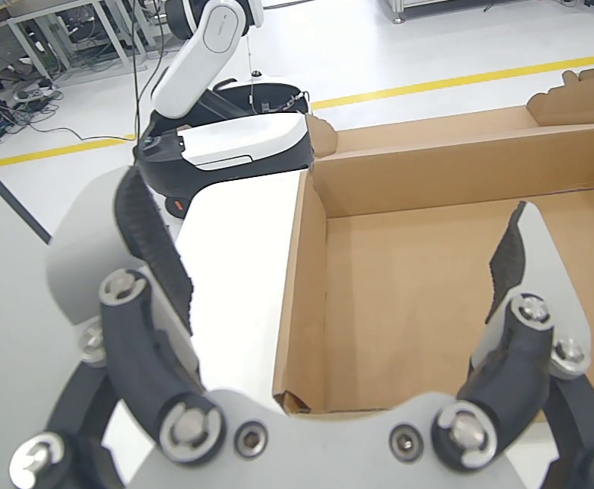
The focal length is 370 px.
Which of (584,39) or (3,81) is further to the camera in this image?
(3,81)

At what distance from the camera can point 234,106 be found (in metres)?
1.453

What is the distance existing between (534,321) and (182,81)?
4.572 ft

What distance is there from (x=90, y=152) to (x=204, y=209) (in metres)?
2.099

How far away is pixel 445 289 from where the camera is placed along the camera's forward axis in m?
0.301

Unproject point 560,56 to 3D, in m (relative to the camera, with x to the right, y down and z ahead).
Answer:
(1.486, -1.043, 1.774)

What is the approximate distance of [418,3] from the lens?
2464 mm

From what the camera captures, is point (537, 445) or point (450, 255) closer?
point (537, 445)

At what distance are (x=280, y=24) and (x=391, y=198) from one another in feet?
10.667

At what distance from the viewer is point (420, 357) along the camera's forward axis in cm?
27.2

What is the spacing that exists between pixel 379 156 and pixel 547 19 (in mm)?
2773

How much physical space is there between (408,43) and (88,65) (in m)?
2.992

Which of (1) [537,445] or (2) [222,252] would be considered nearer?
(1) [537,445]

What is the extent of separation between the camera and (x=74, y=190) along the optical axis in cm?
193.9

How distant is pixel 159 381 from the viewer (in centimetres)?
7.3

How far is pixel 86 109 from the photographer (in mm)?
2663

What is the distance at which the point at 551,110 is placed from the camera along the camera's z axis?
43.1cm

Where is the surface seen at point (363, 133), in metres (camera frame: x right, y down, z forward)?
(0.108, -0.180, 0.569)

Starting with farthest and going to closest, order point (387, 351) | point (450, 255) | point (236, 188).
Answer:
point (236, 188) > point (450, 255) > point (387, 351)

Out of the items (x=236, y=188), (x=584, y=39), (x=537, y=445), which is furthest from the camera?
(x=584, y=39)

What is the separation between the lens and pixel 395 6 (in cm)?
249.1

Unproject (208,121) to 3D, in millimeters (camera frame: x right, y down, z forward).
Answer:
(-351, -483, 1415)

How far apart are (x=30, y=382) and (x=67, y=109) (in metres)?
2.924
